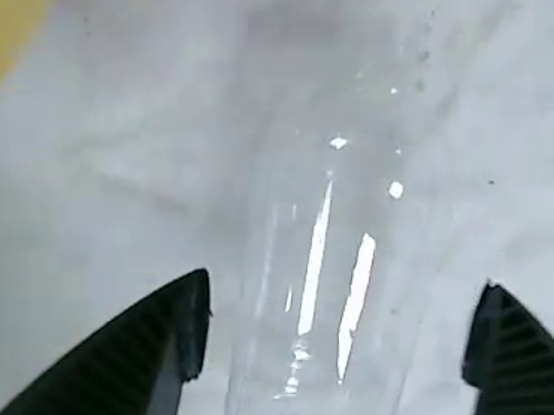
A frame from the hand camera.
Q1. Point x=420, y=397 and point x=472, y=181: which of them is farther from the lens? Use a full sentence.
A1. Between point x=420, y=397 and point x=472, y=181, the greater distance from the camera belongs to point x=420, y=397.

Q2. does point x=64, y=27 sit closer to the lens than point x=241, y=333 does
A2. yes

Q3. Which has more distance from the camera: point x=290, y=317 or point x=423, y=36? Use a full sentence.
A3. Checking point x=423, y=36 against point x=290, y=317, the farther from the camera turns out to be point x=290, y=317.

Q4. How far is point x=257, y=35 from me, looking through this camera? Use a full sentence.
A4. Relative to the camera, point x=257, y=35 sits at a depth of 0.162 metres.

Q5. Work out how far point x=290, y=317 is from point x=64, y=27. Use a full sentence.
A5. In the real scene, point x=290, y=317 and point x=64, y=27 are separated by 0.098 metres, point to point.

